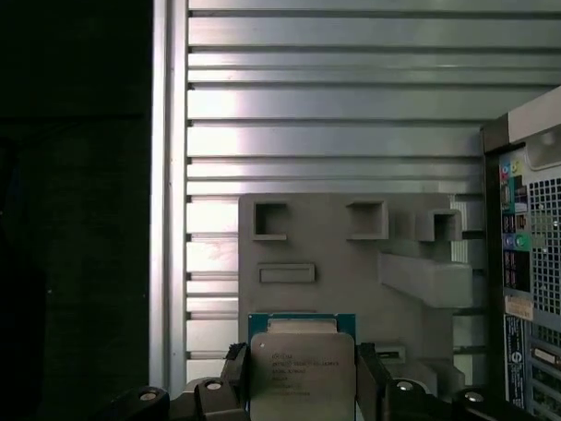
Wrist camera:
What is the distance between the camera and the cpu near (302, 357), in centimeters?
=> 14.8 cm
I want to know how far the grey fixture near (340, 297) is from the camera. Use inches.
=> 14.5 in
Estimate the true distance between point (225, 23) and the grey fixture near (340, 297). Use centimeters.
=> 31.3 cm
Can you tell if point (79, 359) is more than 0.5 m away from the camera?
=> Yes
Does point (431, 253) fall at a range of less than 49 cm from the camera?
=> Yes
